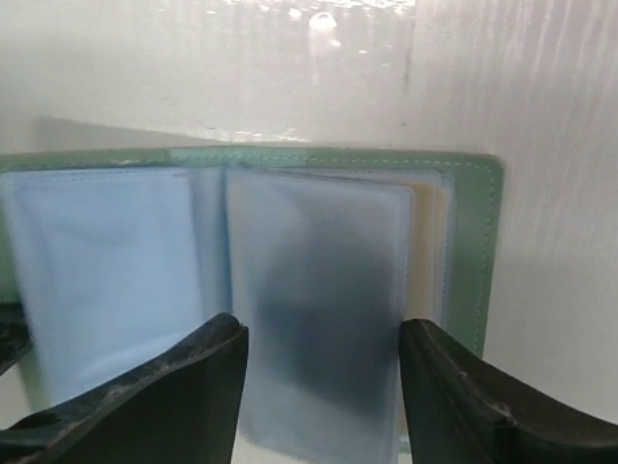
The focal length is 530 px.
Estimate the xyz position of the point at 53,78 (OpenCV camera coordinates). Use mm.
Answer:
(-81, -48, 171)

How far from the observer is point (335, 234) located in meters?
0.15

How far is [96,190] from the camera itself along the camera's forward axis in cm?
15.7

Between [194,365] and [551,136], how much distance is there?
116 mm

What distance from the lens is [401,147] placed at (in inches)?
6.21

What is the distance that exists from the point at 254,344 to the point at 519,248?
89mm

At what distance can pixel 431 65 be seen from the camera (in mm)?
150

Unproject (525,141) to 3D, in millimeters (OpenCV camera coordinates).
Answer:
(62, -26, 151)

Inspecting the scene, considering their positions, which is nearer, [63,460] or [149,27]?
[63,460]

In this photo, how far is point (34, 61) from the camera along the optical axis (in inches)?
6.73

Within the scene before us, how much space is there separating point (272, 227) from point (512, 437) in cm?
10.5

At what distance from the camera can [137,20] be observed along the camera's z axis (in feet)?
0.53

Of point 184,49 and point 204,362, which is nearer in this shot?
point 204,362

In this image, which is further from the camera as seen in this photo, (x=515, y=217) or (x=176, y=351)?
(x=515, y=217)

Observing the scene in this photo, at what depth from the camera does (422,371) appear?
11.3cm

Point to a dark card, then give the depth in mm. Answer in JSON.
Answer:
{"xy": [313, 315], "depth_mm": 160}

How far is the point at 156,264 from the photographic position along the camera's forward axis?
6.47 inches

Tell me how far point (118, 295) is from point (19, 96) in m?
0.07
